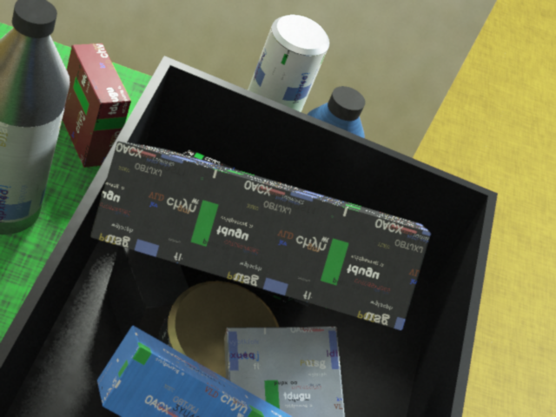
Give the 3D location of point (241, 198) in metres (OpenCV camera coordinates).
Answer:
(-0.024, -0.006, 0.738)

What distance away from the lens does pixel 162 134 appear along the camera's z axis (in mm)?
1002

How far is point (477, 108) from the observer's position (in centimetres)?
239.9

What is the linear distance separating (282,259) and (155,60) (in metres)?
0.800

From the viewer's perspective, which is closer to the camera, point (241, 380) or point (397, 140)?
point (241, 380)

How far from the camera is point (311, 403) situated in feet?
2.551

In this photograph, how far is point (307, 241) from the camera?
0.734 meters

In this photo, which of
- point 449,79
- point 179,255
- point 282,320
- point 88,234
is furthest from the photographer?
point 449,79

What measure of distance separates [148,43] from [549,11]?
1540mm

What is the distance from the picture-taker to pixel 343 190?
0.994m

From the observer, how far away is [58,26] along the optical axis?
4.845 feet

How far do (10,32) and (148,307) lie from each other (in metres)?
0.221

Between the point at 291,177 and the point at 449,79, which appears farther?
the point at 449,79

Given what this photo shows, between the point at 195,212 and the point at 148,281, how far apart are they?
0.140 meters

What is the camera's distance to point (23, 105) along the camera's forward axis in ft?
2.740

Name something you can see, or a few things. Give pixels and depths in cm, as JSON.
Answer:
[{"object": "bottle", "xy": [29, 112], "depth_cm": 84.0}]

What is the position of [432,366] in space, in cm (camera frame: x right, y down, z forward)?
(12.1, 12.4, 90.7)

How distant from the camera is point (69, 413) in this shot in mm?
835
